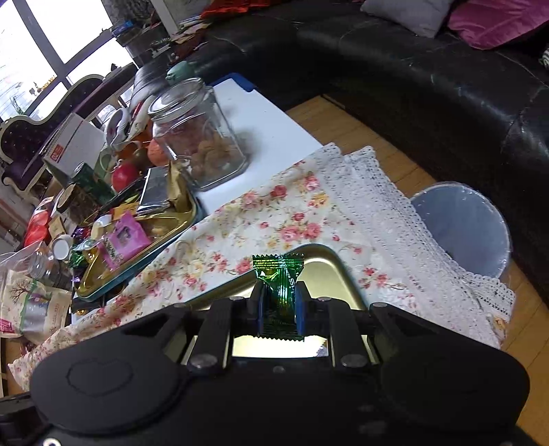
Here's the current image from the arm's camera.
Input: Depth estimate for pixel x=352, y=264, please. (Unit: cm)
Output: about 31.5 centimetres
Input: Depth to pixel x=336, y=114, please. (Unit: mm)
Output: about 941 millimetres
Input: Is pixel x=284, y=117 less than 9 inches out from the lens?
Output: no
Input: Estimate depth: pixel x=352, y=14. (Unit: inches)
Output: about 26.8 inches
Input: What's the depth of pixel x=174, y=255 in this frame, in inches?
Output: about 14.7 inches
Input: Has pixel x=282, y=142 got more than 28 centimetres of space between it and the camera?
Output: yes
